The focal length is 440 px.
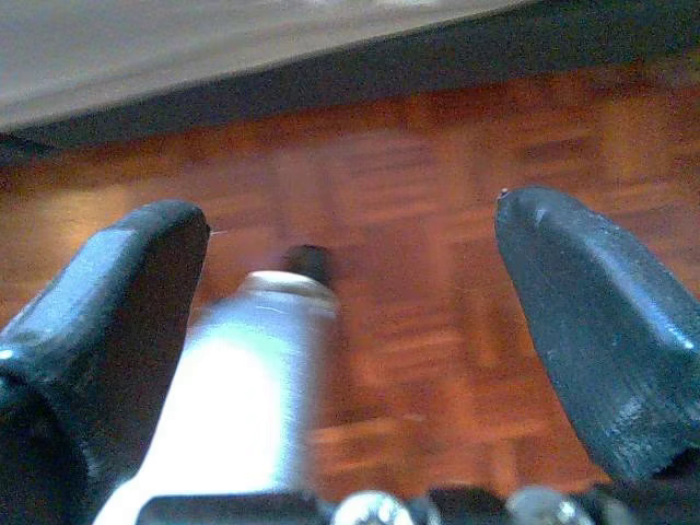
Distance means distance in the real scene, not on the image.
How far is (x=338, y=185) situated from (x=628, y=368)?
0.611 metres

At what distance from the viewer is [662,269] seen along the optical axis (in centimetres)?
6.3

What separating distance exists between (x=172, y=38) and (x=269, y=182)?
0.322 metres

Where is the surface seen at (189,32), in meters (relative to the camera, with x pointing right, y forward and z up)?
(-0.121, 0.331, 0.173)

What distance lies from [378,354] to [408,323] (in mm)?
68

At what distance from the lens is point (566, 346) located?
0.075 metres

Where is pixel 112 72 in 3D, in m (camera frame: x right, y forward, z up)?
(-0.197, 0.363, 0.155)

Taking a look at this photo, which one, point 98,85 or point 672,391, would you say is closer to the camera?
point 672,391

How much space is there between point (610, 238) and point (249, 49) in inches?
14.97

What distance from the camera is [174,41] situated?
1.107 feet

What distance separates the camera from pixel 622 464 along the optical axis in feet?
0.207

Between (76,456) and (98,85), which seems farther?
(98,85)

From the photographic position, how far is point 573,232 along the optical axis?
0.071m

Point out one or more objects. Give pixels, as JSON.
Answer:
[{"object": "wood floor", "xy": [438, 165]}]

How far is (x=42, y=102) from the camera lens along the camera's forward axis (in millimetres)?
388

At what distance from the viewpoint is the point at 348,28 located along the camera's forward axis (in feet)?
1.235

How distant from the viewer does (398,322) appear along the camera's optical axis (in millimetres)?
681

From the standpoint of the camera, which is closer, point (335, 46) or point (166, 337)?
point (166, 337)
